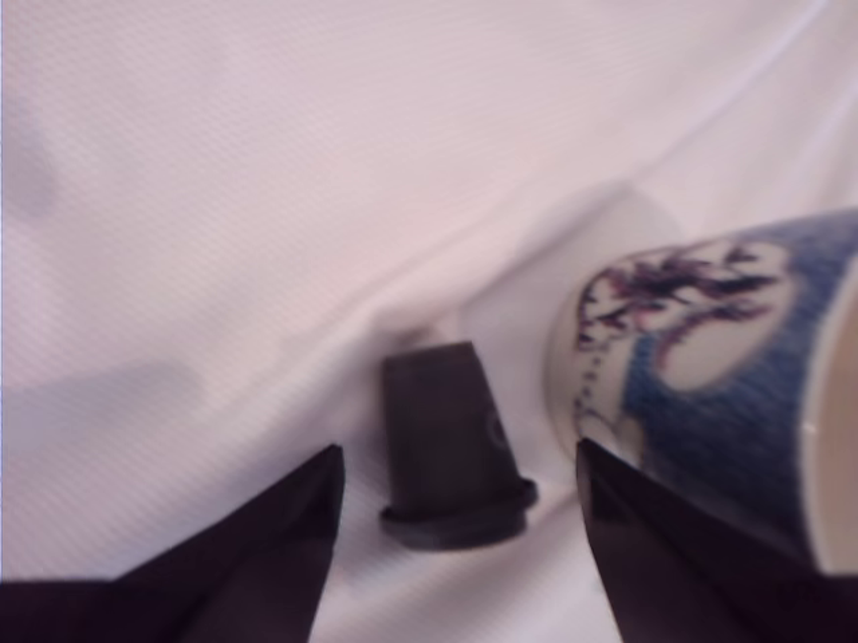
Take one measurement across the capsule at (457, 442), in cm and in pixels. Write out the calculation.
True size ≈ 4.7 cm
Edge pixels: (457, 343), (457, 549)
Apparent size = 549 − 343 = 206 px
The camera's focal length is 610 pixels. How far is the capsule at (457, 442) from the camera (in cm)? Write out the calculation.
Depth = focal length × true size ÷ apparent size = 610 × 4.7 ÷ 206 = 13.9 cm
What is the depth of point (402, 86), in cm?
15.8
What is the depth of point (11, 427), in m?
0.13
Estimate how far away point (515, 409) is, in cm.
17.4
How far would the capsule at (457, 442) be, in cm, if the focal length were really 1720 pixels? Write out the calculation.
Depth = focal length × true size ÷ apparent size = 1720 × 4.7 ÷ 206 = 39.2 cm
